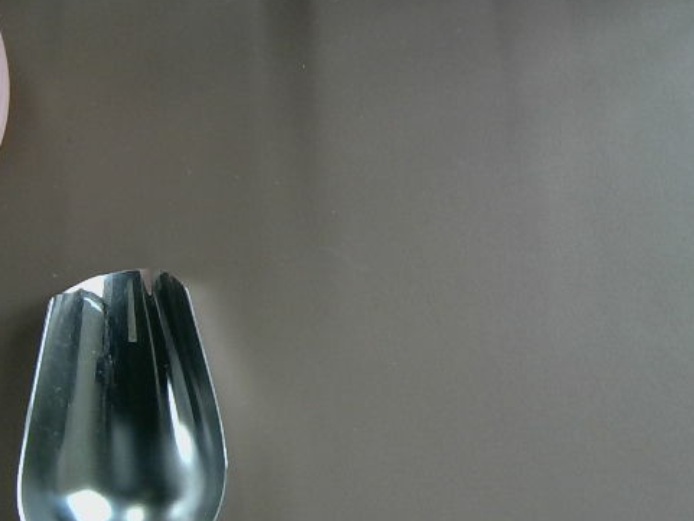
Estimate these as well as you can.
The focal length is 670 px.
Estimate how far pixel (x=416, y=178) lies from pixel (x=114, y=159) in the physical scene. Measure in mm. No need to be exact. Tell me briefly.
Roughly 160mm in a straight line.
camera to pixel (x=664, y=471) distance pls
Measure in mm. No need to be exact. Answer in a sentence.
The depth is 345mm.
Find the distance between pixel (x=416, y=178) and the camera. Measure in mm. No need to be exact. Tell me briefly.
350mm.
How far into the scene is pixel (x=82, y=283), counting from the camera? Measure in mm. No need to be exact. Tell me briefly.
339mm from the camera.
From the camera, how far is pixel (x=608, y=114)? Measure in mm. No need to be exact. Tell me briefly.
About 351mm.
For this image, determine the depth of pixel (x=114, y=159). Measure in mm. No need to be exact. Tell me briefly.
352mm or so.
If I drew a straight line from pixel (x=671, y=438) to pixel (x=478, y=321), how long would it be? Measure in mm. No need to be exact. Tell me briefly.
115mm or so.
